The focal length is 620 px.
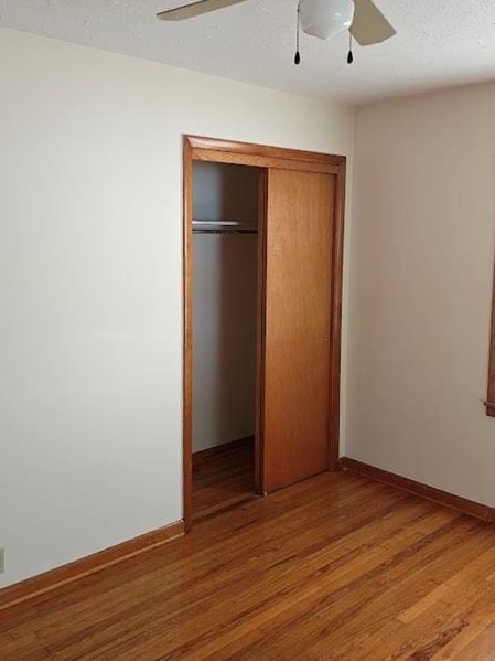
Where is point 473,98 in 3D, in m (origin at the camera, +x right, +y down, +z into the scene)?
(1.30, -1.33, 3.52)

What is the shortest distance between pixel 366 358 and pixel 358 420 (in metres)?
0.46

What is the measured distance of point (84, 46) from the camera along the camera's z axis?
9.06ft

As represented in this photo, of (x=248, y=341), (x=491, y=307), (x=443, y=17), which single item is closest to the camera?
(x=443, y=17)

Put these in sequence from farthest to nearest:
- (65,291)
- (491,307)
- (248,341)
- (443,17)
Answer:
1. (248,341)
2. (491,307)
3. (65,291)
4. (443,17)

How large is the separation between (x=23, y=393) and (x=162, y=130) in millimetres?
1472

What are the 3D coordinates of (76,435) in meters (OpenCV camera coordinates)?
(-0.82, 0.50, 2.99)

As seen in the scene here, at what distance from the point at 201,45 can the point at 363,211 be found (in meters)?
1.83

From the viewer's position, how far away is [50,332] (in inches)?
111

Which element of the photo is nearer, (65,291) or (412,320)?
(65,291)

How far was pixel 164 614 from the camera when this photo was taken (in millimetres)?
2798

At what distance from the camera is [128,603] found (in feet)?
9.43

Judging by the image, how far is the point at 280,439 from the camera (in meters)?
4.08

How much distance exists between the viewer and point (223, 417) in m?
4.74

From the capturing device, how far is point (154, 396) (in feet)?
10.8

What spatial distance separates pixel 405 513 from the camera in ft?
12.5

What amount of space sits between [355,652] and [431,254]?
228cm

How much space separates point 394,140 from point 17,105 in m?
2.37

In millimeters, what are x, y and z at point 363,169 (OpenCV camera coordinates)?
(781, -1088, 4148)

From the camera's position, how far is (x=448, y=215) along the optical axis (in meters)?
3.72

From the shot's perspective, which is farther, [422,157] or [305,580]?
[422,157]

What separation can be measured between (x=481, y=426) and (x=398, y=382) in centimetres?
60

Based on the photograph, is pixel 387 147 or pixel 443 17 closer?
pixel 443 17
